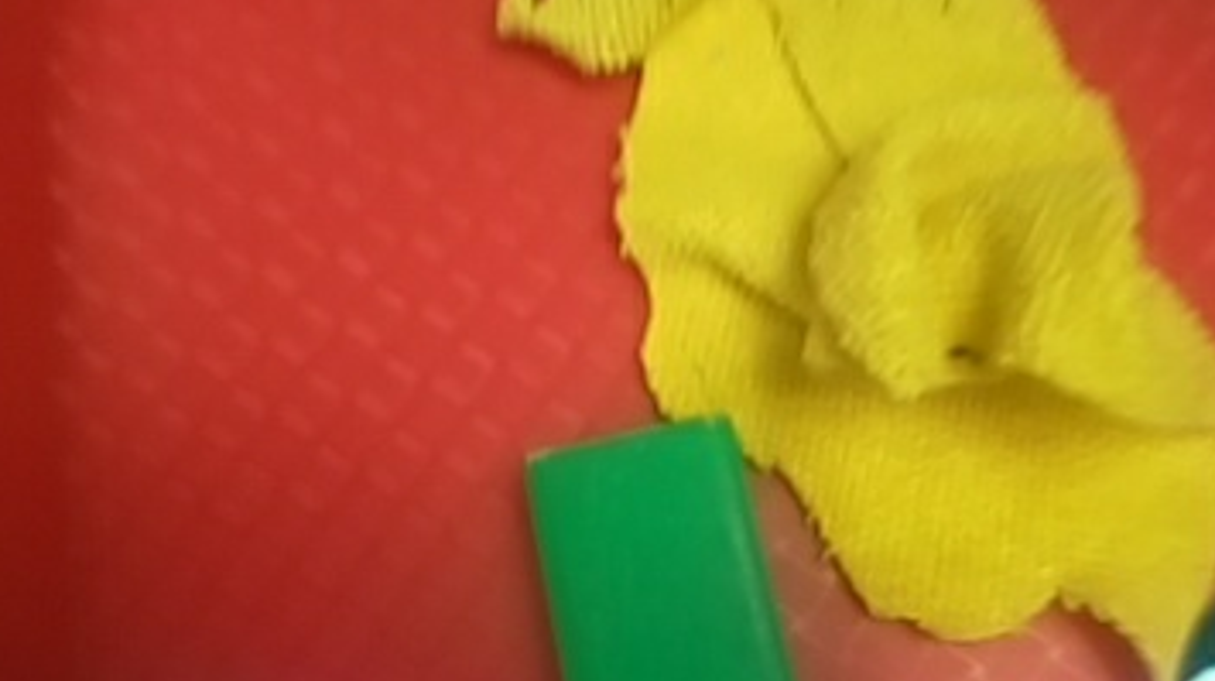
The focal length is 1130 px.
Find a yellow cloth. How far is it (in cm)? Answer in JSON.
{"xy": [877, 213], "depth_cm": 14.1}
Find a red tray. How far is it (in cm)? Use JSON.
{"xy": [261, 275], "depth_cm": 17.0}
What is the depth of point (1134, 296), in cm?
13.7
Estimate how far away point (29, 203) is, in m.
0.168
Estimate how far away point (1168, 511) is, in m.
0.158
